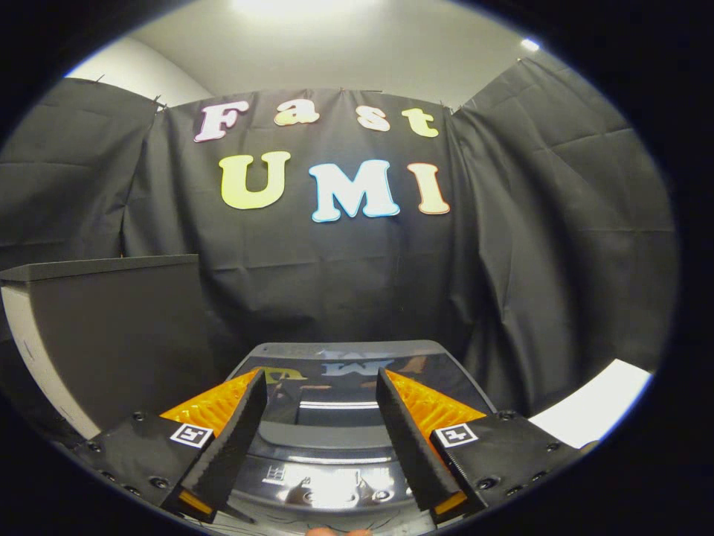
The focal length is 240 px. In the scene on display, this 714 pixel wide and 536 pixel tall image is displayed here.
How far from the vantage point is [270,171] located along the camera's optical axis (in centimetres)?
92.3

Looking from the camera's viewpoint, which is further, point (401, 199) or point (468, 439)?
point (401, 199)

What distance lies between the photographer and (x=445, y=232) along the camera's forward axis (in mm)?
1020

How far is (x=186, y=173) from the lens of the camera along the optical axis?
2.638 ft

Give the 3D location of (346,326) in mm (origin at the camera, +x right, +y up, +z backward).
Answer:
(-38, -254, -900)

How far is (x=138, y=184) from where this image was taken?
70.1 cm

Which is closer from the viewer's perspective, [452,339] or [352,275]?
[352,275]

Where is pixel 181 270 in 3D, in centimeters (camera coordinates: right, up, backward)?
(-26.7, -0.1, -30.2)

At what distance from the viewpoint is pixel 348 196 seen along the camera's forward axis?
0.940 meters

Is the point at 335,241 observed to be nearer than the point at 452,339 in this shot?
Yes

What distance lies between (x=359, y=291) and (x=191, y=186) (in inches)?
34.66

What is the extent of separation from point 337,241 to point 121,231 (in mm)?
953

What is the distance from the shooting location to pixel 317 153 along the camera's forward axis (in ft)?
3.133

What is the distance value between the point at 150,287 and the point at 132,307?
1.80 inches

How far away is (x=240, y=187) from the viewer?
88.9 centimetres

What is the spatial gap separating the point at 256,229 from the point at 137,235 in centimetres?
55.6

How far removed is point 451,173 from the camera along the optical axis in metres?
1.062

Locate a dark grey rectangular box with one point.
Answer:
(112, 335)
